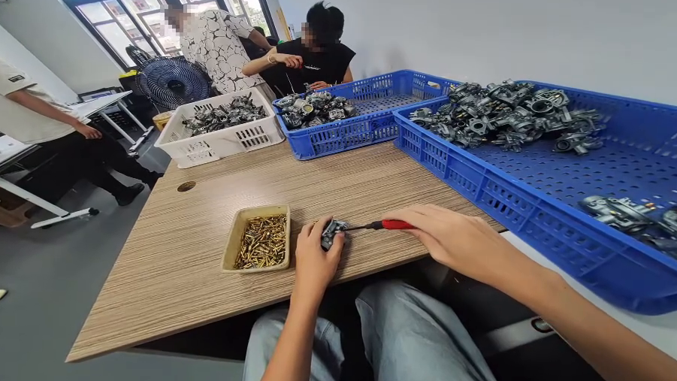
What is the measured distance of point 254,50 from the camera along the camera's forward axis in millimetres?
1566

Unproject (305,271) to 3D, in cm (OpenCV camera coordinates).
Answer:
(-5.6, 17.0, 41.0)

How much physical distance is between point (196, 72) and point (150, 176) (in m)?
1.203

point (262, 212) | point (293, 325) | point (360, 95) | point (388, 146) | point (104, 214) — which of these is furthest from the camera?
point (104, 214)

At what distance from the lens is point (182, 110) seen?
1.063 meters

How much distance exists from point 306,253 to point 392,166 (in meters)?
0.389

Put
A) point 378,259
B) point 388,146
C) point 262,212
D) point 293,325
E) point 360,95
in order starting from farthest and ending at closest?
point 360,95 → point 388,146 → point 262,212 → point 378,259 → point 293,325

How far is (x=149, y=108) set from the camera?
355.0 cm

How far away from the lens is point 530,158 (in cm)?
62.0

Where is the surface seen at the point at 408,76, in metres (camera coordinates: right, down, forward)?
(0.299, -0.646, 0.974)

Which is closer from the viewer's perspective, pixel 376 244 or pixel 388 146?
pixel 376 244

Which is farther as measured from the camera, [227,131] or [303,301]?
[227,131]

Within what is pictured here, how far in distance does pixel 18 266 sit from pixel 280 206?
2549mm

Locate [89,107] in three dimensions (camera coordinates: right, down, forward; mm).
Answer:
(-2986, -1296, 2361)

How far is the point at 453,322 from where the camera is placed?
62.6cm

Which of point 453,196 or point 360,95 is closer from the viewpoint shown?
point 453,196

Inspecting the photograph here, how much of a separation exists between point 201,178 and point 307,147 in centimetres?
37.4

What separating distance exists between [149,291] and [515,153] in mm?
910

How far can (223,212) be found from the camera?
23.93 inches

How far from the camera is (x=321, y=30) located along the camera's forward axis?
3.193 ft

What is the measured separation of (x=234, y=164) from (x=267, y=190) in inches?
9.46

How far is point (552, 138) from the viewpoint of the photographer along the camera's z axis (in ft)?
2.155

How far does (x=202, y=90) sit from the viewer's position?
1.471 metres
